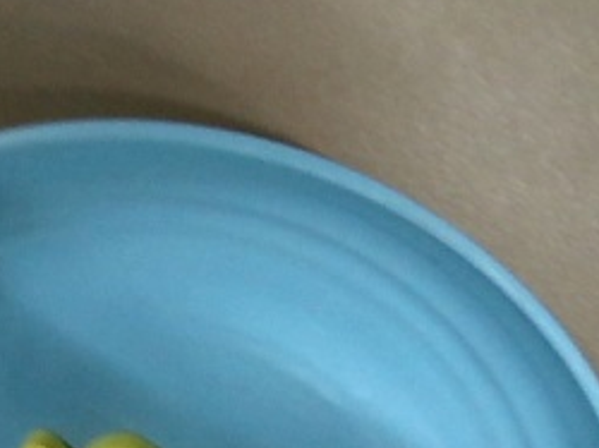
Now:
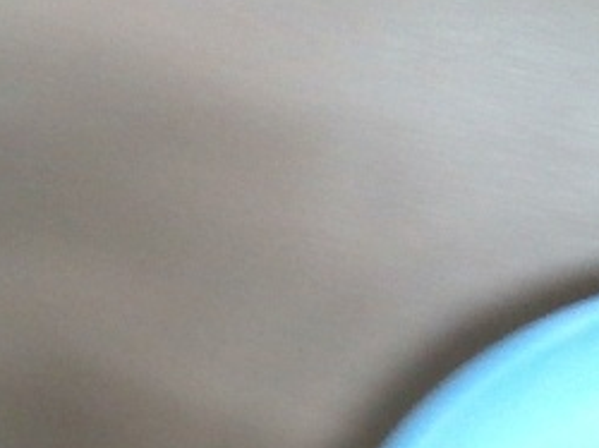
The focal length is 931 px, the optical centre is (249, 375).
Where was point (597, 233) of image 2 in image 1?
[111, 52]
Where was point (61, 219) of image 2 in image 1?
out of view
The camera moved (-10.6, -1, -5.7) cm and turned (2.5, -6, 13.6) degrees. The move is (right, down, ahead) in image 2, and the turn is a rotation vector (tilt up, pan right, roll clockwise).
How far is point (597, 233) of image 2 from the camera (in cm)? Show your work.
Match in image 1: (111, 52)
Lens distortion: small
Corrected for the turn = (111, 52) rotated by (-2.5, 6, -13.6) degrees = (145, 129)
Disparity in x = 145 − 597 = -452 px
Pixels from centre = 145 − 249 = -104 px
Depth = (focal length × move right − pixels from centre × move ahead) / disparity = (931 × (-10.6) − (-104) × (-5.7)) / (-452) = (-9868.6 − 592.8) / (-452) = -10461.4 / (-452) = 23.1 cm
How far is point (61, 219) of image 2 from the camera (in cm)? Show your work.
Match in image 1: out of view, so can't triangulate
Depth ≈ 23.6 cm
